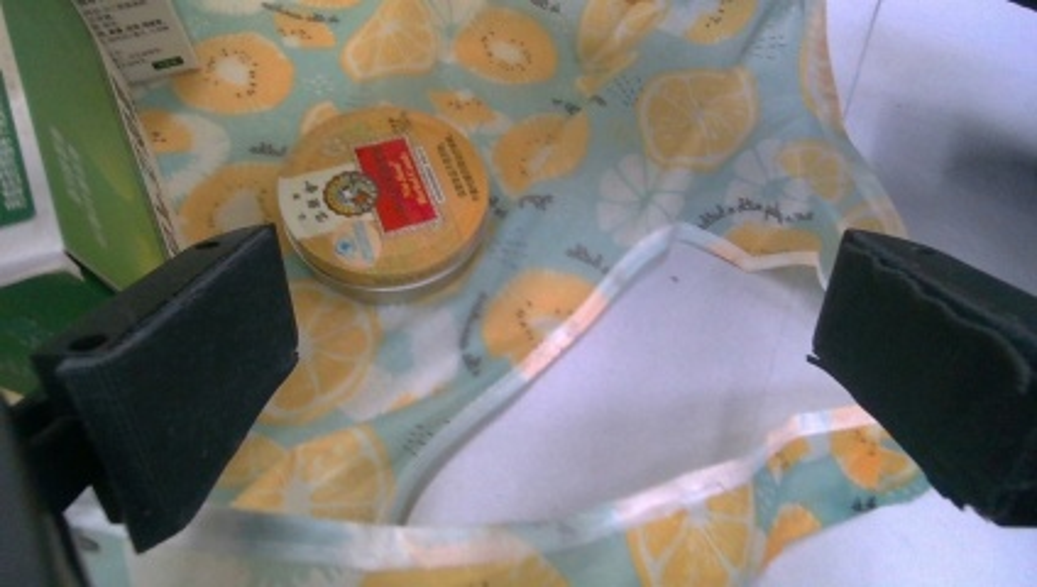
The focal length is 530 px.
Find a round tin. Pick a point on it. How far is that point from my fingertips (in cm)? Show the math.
Where the fingertips would meet: pixel (542, 270), depth ≈ 10.8 cm
Round tin: pixel (382, 199), depth ≈ 17.4 cm
Ahead = object depth − fingertip depth = 17.4 − 10.8 = 6.6 cm
Right of the fingertips ≈ -4.9 cm
Down from the fingertips ≈ -2.6 cm
Total distance = √(ahead² + right² + down²) = √(6.6² + (-4.9)² + (-2.6)²) = 8.6 cm
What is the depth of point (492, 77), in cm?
23.2
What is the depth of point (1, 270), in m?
0.07
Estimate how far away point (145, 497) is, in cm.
5.7
